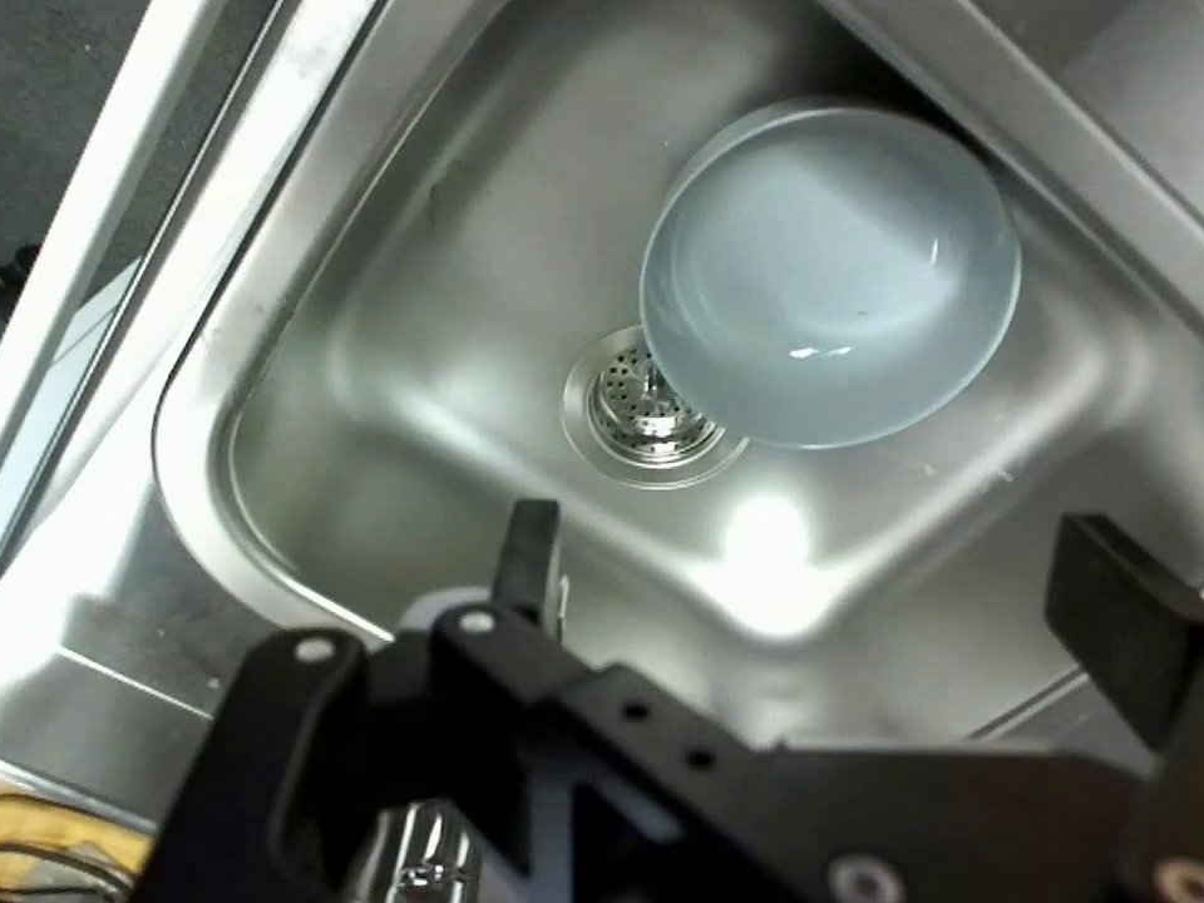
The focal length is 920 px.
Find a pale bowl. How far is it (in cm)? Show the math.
Position in the image: (825, 275)
Opposite edges: (646, 247), (1014, 308)
Apparent span = sqrt((1014 - 646)**2 + (308 - 247)**2) = 373 px
Actual span ~ 18.6 cm
Depth = focal length * actual span / apparent span = 920 * 18.6 / 373 = 45.9 cm
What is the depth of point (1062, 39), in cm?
29.8
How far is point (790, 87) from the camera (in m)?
0.45
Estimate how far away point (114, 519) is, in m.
0.46
